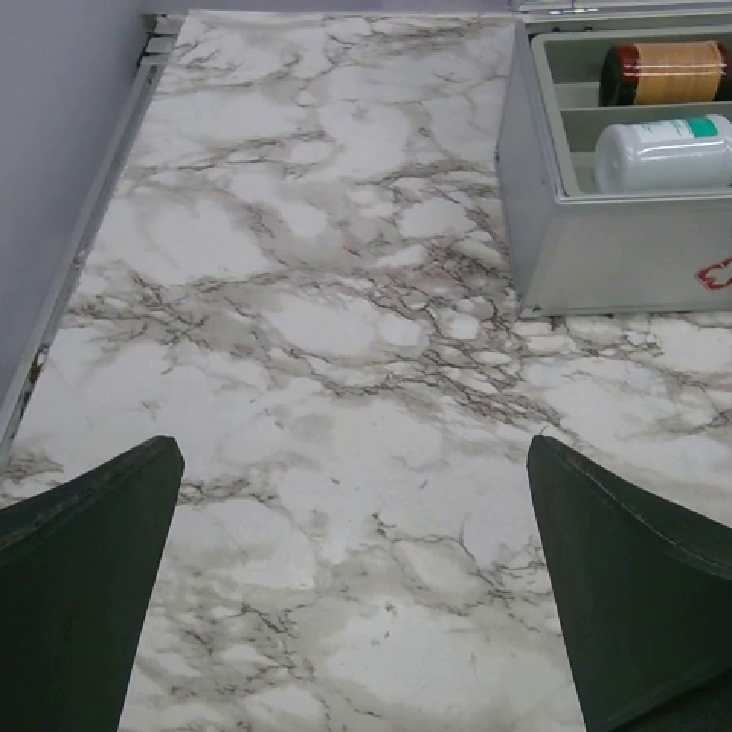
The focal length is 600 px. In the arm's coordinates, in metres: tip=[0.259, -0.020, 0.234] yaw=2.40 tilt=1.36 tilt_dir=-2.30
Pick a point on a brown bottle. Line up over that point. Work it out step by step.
Brown bottle: at (642, 72)
Spot straight below the gripper: (384, 585)
Error right in the image ~ 0.161 m
Error up in the image ~ 0.275 m
Image right, in the arm's axes = (cos(yaw), sin(yaw)) = (cos(2.40), sin(2.40)) = (-0.737, 0.675)
Image up, in the arm's axes = (-sin(yaw), cos(yaw)) = (-0.675, -0.737)
Move = error right * image right + error up * image up = 0.161 * (-0.737, 0.675) + 0.275 * (-0.675, -0.737) = (-0.304, -0.094) m
Target = tip + move = (0.259, -0.020) + (-0.304, -0.094) = (-0.045, -0.114) m
Length of the move = sqrt((-0.304)**2 + (-0.094)**2) = 0.318 m
Already lined up (within 0.02 m)? 0.318 >= 0.02, so no
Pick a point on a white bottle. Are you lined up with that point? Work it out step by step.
White bottle: at (703, 151)
Spot straight below the gripper: (384, 585)
Error right in the image ~ 0.180 m
Error up in the image ~ 0.207 m
Image right, in the arm's axes = (cos(yaw), sin(yaw)) = (cos(2.40), sin(2.40)) = (-0.737, 0.675)
Image up, in the arm's axes = (-sin(yaw), cos(yaw)) = (-0.675, -0.737)
Move = error right * image right + error up * image up = 0.180 * (-0.737, 0.675) + 0.207 * (-0.675, -0.737) = (-0.272, -0.031) m
Target = tip + move = (0.259, -0.020) + (-0.272, -0.031) = (-0.013, -0.051) m
Length of the move = sqrt((-0.272)**2 + (-0.031)**2) = 0.274 m
Lined up (within 0.02 m)? 0.274 >= 0.02, so no
